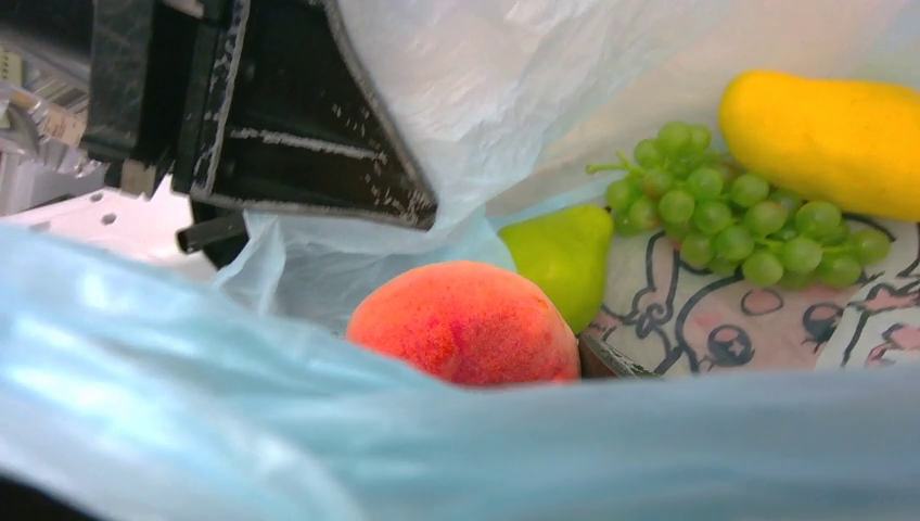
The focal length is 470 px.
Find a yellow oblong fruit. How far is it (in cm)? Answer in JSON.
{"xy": [822, 135], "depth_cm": 23.5}
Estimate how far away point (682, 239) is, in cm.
27.6
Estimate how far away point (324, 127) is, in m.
0.146
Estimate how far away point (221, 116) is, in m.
0.125
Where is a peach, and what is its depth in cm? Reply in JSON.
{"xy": [458, 317], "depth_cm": 10.6}
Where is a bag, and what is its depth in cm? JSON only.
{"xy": [519, 100], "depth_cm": 16.9}
